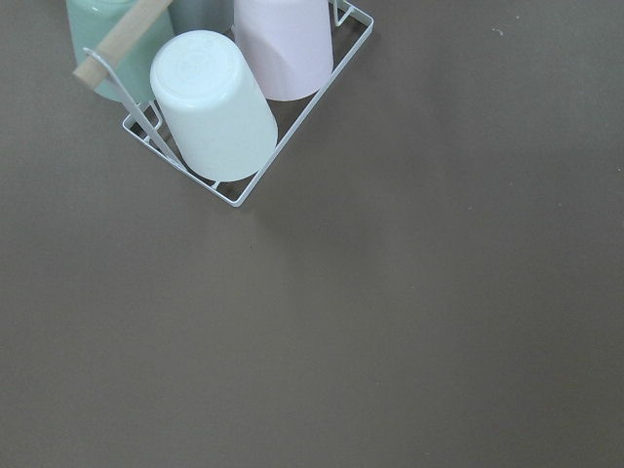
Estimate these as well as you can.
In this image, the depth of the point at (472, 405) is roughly 38.5 cm.
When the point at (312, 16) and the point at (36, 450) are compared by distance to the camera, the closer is the point at (312, 16).
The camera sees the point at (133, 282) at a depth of 40.1 cm.
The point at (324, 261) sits 40.6 cm from the camera.
